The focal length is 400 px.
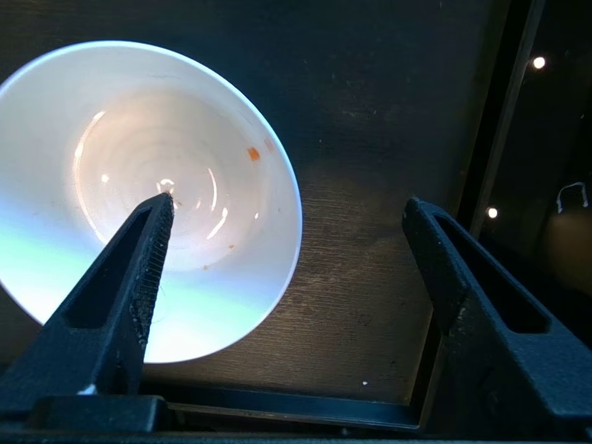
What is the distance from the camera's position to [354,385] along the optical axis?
0.224m

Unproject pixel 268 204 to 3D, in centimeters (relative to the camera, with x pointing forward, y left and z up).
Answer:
(17.3, 1.2, 0.7)

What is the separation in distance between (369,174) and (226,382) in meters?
0.143

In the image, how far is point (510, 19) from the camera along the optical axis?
0.164 meters

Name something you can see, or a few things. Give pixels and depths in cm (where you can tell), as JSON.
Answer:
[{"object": "tray", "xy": [369, 277], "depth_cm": 19.9}, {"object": "dish", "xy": [110, 154]}]

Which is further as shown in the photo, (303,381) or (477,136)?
(303,381)

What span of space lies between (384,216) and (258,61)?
8.9 centimetres

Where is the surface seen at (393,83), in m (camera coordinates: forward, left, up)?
(0.167, -0.039, 0.057)

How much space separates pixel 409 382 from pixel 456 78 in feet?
0.516

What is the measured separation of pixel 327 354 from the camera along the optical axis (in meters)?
0.217

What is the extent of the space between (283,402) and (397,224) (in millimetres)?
119

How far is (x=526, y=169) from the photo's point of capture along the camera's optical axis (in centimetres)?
18.5

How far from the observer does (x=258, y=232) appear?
179mm

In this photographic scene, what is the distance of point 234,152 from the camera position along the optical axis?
0.174 meters

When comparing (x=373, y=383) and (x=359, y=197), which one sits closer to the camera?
(x=359, y=197)

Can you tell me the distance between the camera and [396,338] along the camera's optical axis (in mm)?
211

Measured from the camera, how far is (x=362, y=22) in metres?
0.161

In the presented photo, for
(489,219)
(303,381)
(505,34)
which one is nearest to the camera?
(505,34)
